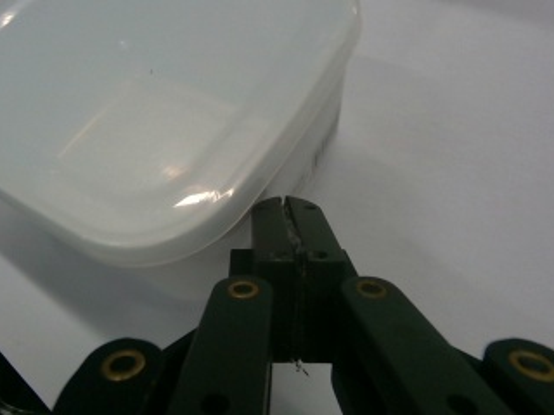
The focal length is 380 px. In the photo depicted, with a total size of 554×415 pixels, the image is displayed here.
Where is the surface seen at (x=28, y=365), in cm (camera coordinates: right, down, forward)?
(-9.6, 6.2, 13.9)

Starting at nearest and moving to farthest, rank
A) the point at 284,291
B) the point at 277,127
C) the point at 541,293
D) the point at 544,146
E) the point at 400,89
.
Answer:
the point at 284,291 < the point at 277,127 < the point at 541,293 < the point at 544,146 < the point at 400,89

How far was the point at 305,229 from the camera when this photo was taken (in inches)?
3.67

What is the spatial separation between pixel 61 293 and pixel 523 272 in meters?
0.179

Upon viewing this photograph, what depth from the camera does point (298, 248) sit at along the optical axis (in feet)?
0.283

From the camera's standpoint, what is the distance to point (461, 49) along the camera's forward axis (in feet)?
0.631

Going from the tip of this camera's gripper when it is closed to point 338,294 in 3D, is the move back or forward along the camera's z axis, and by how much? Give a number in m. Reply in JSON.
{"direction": "back", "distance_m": 0.038}

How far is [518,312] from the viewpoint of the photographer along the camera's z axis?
13.5cm

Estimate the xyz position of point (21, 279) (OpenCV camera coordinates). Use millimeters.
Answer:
(-110, 31, 155)

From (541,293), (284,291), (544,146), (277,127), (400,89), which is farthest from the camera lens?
(400,89)

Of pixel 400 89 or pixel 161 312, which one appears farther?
pixel 400 89

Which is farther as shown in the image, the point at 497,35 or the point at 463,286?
the point at 497,35

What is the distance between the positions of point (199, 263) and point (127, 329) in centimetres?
3.8

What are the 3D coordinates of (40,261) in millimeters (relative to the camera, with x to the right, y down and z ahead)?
(-104, 24, 158)

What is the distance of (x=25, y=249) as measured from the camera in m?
0.161

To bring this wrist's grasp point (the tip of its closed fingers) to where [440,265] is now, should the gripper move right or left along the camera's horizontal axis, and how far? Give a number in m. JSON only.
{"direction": "right", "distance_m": 0.059}

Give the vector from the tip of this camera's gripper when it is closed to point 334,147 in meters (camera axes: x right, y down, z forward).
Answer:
(0.025, -0.033, 0.059)

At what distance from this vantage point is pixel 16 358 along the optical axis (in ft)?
0.460

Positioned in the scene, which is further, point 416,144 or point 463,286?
point 416,144

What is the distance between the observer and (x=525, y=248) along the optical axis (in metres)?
0.144

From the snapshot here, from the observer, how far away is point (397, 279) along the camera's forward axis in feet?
0.469

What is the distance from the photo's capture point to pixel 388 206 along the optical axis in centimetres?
15.7

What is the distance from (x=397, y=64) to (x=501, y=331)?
129 millimetres

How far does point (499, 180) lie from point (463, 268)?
43mm

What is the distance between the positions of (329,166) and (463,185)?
0.054 metres

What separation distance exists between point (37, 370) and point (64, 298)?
2.8 cm

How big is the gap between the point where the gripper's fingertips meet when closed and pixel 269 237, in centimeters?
2.4
